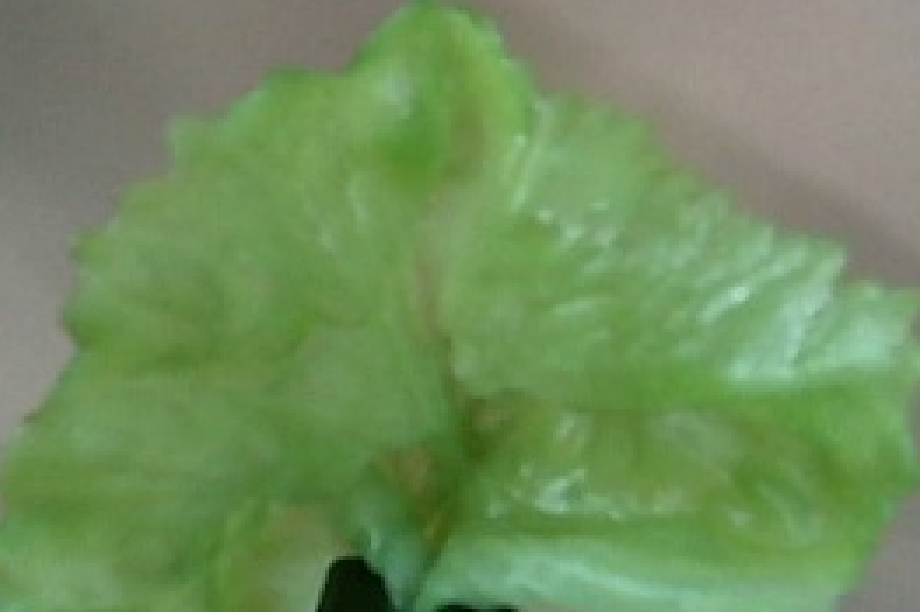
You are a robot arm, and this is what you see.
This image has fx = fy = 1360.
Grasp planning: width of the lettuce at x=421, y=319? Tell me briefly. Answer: From the image, the width of the lettuce at x=421, y=319 is estimated at 0.093 m.
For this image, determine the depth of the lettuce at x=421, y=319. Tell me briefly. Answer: The estimated depth of the lettuce at x=421, y=319 from the camera is 0.151 m.
